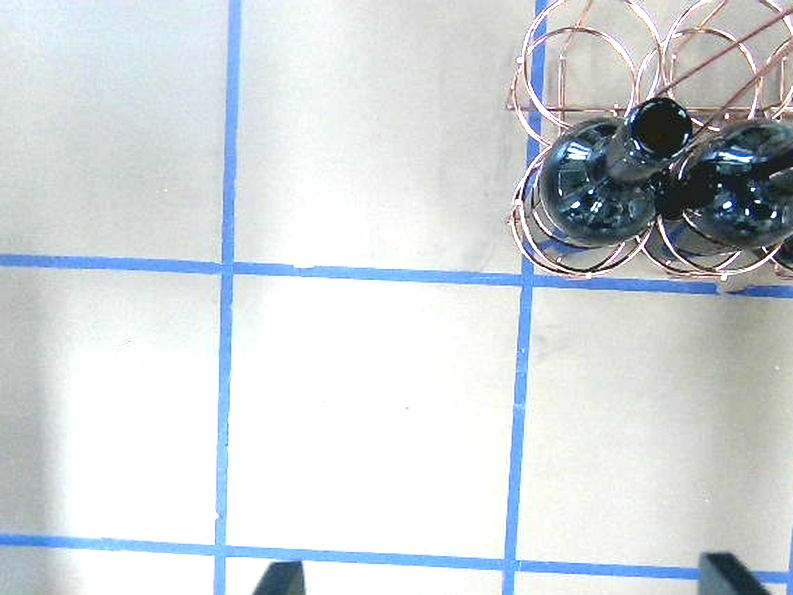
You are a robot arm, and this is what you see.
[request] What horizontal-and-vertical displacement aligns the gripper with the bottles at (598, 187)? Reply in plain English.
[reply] 0.066 meters to the right and 0.119 meters up in the gripper's own frame.
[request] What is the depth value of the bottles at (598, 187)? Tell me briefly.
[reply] Close to 0.338 meters.
